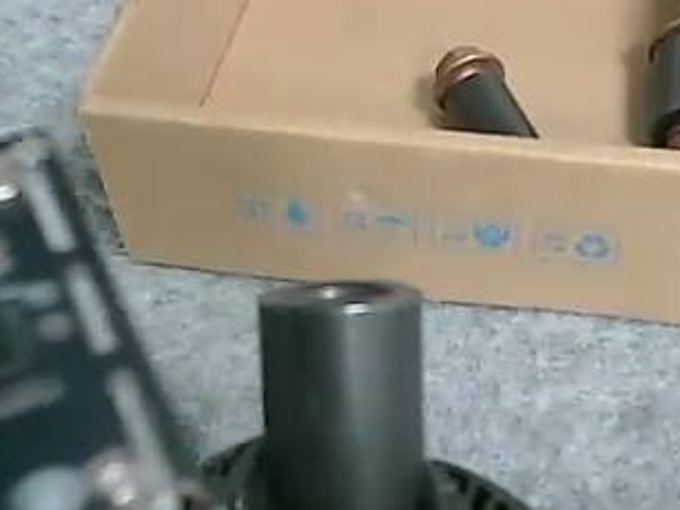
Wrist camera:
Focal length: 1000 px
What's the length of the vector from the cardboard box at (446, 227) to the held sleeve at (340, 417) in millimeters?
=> 111mm
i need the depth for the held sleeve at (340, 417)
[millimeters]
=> 114mm
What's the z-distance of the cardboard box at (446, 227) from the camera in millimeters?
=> 220mm
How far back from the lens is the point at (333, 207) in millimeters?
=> 223mm
